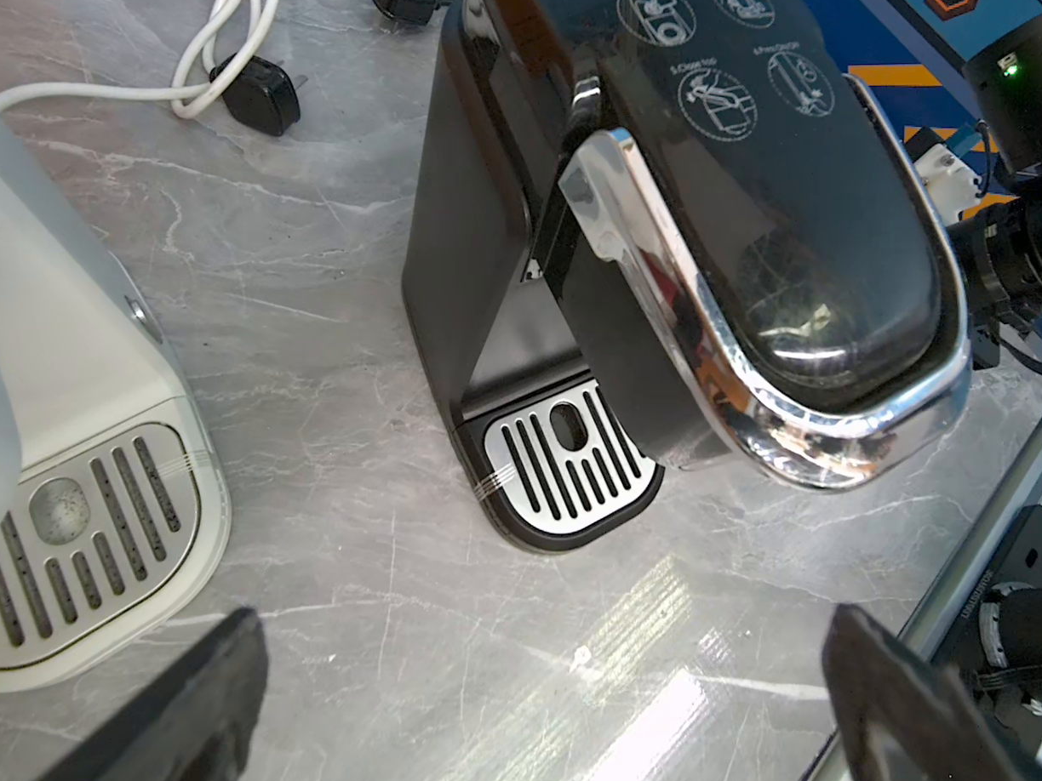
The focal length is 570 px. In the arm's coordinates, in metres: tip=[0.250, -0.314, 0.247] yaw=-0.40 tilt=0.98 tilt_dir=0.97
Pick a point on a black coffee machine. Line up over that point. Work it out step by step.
Black coffee machine: at (684, 292)
Going straight down, the gripper lands at: (420, 634)
Offset right in the image ≈ 0.032 m
Offset up in the image ≈ 0.067 m
Image right, in the arm's axes = (cos(yaw), sin(yaw)) = (cos(-0.40), sin(-0.40)) = (0.921, -0.389)
Image up, in the arm's axes = (-sin(yaw), cos(yaw)) = (0.389, 0.921)
Move = offset right · image right + offset up · image up = 0.032 · (0.921, -0.389) + 0.067 · (0.389, 0.921) = (0.056, 0.049) m
Target = tip + move = (0.250, -0.314) + (0.056, 0.049) = (0.306, -0.265) m
Distance to move = √(0.056² + 0.049²) = 0.074 m
Lined up to begin with (within 0.02 m)? 0.074 ≥ 0.02, so no
